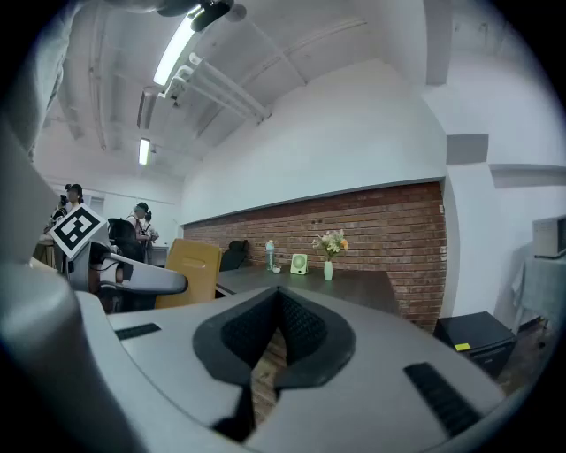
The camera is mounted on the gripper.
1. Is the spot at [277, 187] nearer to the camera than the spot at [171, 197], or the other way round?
the spot at [277, 187]
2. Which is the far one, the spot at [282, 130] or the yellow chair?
the spot at [282, 130]
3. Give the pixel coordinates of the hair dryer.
not visible
